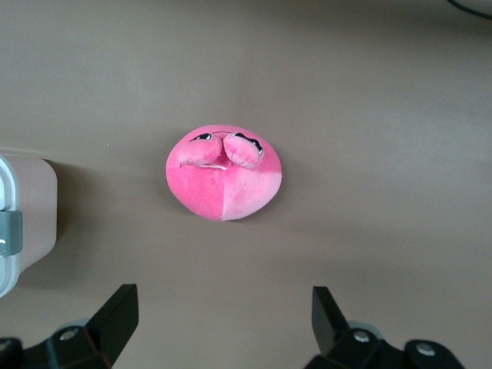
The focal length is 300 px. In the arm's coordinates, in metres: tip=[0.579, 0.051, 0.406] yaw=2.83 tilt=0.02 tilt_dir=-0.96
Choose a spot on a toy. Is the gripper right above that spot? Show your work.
Toy: at (224, 173)
Going straight down, the gripper lands at: (241, 205)
Offset right in the picture ≈ -0.023 m
Offset up in the picture ≈ 0.049 m
Picture right, in the arm's axes = (cos(yaw), sin(yaw)) = (cos(2.83), sin(2.83)) = (-0.952, 0.307)
Picture up, in the arm's axes = (-sin(yaw), cos(yaw)) = (-0.307, -0.952)
Move = offset right × picture right + offset up × picture up = -0.023 × (-0.952, 0.307) + 0.049 × (-0.307, -0.952) = (0.007, -0.054) m
Target = tip + move = (0.579, 0.051) + (0.007, -0.054) = (0.586, -0.003) m
Distance to move = √(0.007² + (-0.054)²) = 0.054 m
Lined up (within 0.02 m)? 0.054 ≥ 0.02, so no
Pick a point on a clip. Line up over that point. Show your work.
Clip: at (8, 233)
Going straight down, the gripper lands at: (241, 205)
Offset right in the picture ≈ -0.316 m
Offset up in the picture ≈ -0.026 m
Picture right, in the arm's axes = (cos(yaw), sin(yaw)) = (cos(2.83), sin(2.83)) = (-0.952, 0.307)
Picture up, in the arm's axes = (-sin(yaw), cos(yaw)) = (-0.307, -0.952)
Move = offset right × picture right + offset up × picture up = -0.316 × (-0.952, 0.307) + (-0.026) × (-0.307, -0.952) = (0.309, -0.072) m
Target = tip + move = (0.579, 0.051) + (0.309, -0.072) = (0.888, -0.021) m
Distance to move = √(0.309² + (-0.072)²) = 0.317 m
Lined up before moving (within 0.02 m)? 0.317 ≥ 0.02, so no
